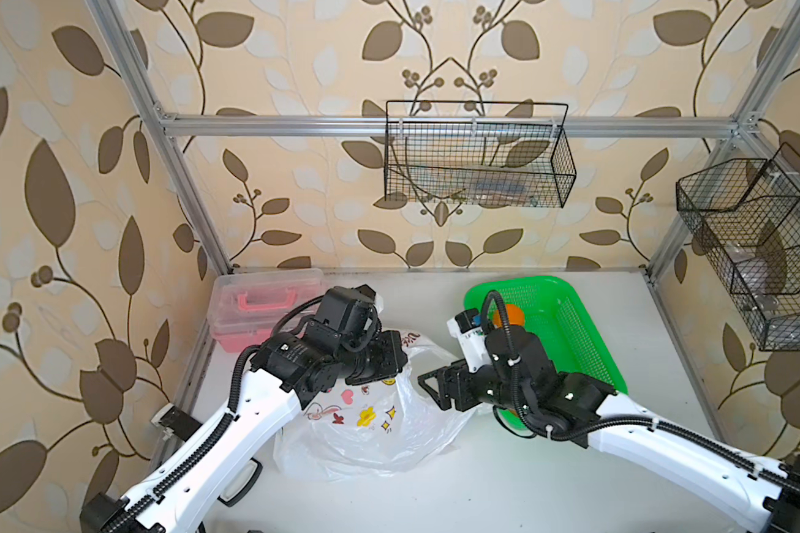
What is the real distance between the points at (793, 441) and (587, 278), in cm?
57.0
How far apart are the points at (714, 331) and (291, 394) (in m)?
0.968
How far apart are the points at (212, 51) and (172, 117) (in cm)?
16.6
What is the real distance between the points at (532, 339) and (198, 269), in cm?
92.5
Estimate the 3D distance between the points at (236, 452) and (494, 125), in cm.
79.0
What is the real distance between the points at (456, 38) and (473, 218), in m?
0.418
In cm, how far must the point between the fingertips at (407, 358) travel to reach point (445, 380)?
10.4
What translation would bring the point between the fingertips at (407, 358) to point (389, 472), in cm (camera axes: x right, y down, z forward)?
-3.0, 20.0, 2.7
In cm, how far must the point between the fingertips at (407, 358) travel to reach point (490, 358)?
20.9
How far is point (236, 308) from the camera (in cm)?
99.9
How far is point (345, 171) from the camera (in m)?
1.028
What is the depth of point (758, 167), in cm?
84.3
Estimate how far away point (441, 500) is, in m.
0.845
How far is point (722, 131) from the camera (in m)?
0.933
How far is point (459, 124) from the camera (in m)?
0.925
